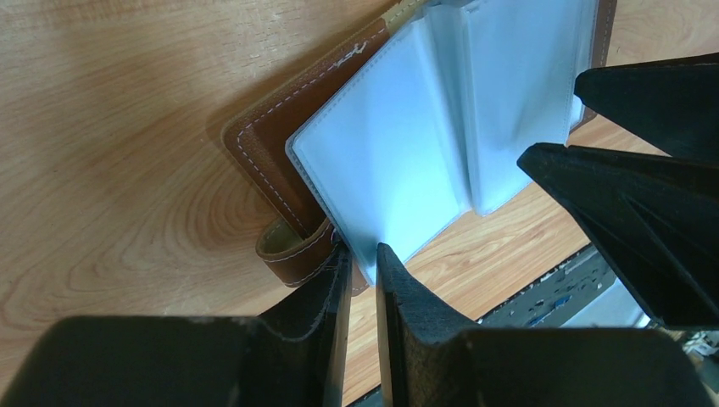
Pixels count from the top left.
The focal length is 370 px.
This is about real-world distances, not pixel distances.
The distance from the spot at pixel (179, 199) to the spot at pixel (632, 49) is 0.237 m.
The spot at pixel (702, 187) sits 0.098 m from the camera.
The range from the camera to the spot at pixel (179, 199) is 0.106 m.
